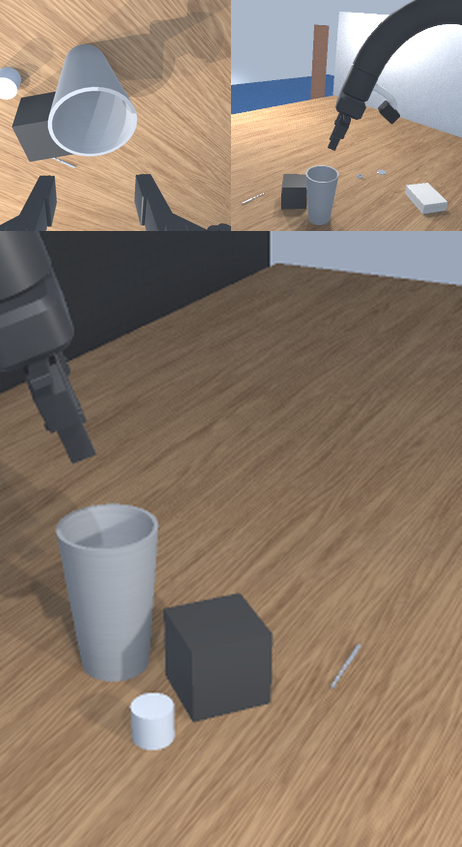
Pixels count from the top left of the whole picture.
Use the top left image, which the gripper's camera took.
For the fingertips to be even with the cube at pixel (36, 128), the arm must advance 0.125 metres.
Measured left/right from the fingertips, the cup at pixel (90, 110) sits 0.004 metres left.
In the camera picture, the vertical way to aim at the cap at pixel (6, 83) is up.
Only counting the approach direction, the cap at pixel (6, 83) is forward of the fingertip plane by 0.140 metres.
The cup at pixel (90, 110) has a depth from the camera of 0.225 metres.
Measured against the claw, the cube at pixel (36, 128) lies left.
